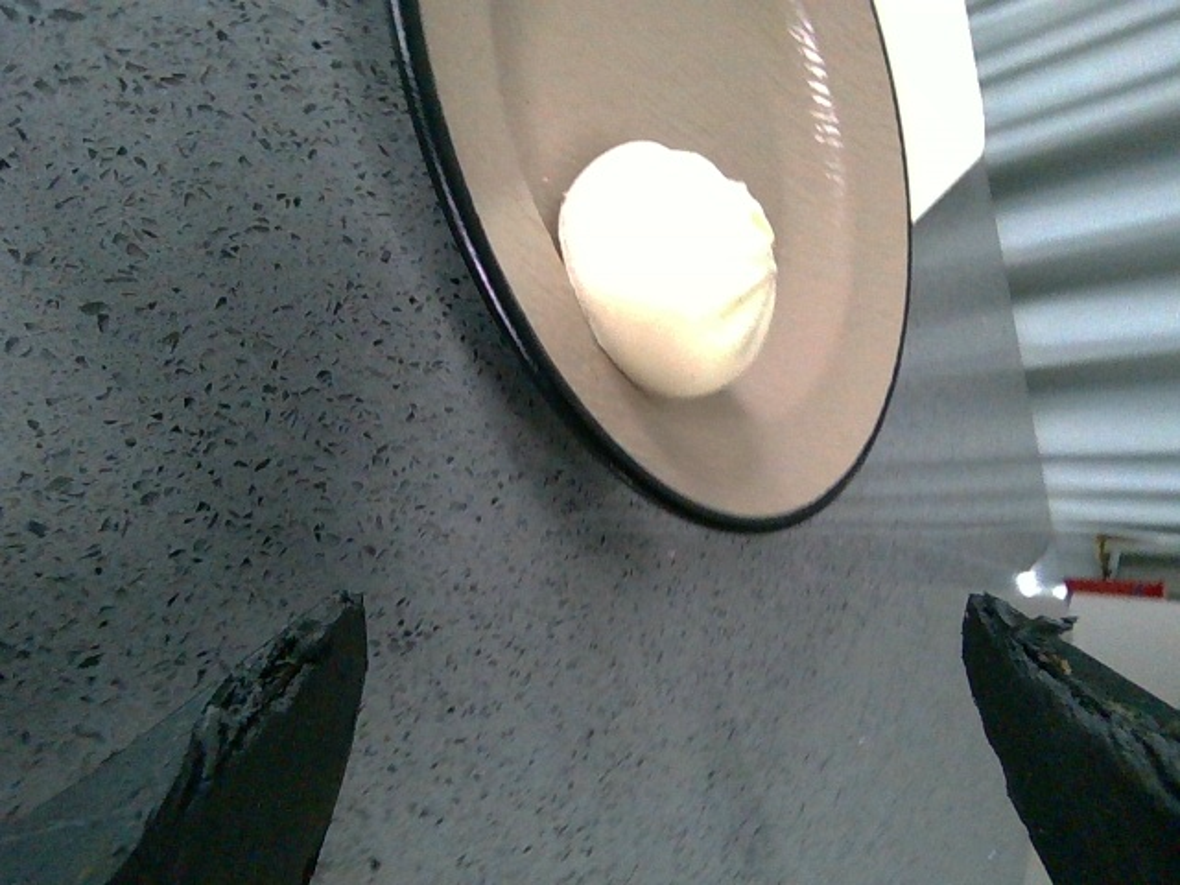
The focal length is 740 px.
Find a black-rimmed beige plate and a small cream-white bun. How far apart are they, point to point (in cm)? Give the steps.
Black-rimmed beige plate: pixel (522, 87), depth ≈ 18.0 cm
Small cream-white bun: pixel (666, 240), depth ≈ 14.8 cm
Offset across the image ≈ 5.7 cm
Depth offset = 18.0 − 14.8 = 3.2 cm
Straight-line distance = √(offset across the image² + depth offset²) = √(5.7² + 3.2²) = 6.5 cm
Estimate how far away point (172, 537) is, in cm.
13.1
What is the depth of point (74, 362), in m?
0.121
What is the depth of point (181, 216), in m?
0.135
